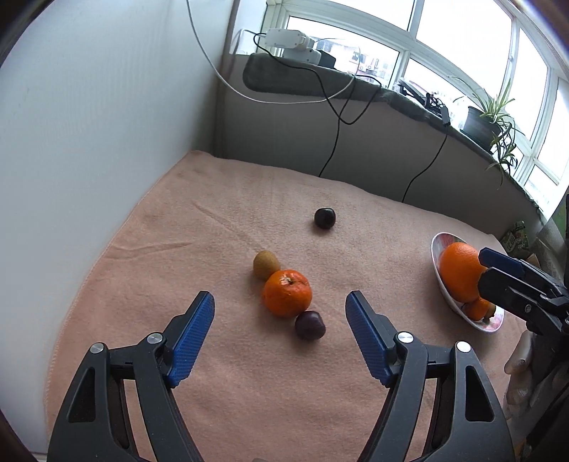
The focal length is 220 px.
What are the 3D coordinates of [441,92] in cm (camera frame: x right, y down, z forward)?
(98.6, -88.2, 83.7)

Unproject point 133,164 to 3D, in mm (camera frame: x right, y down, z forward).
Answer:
(-164, -80, 195)

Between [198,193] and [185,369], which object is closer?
[185,369]

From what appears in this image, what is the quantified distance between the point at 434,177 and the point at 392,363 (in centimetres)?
58.3

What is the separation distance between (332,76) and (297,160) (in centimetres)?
21.1

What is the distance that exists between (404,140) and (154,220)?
51.7cm

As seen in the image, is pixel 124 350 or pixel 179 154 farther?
pixel 179 154

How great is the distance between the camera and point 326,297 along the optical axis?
0.665 feet

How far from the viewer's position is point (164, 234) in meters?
0.21

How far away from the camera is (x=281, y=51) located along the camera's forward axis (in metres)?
0.38

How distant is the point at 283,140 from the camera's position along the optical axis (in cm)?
45.2

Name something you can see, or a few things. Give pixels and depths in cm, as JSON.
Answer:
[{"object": "tangerine", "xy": [286, 292], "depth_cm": 16.3}, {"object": "pink towel", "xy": [213, 220], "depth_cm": 24.1}, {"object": "plum", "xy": [310, 324], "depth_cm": 15.9}, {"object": "kiwi", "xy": [266, 264], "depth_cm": 19.2}]

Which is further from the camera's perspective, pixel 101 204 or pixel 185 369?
pixel 101 204

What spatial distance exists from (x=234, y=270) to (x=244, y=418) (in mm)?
132

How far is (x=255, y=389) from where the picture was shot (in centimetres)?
12.8

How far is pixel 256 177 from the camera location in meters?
0.32

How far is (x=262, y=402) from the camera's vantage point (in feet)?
0.40

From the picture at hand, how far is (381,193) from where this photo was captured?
512 mm
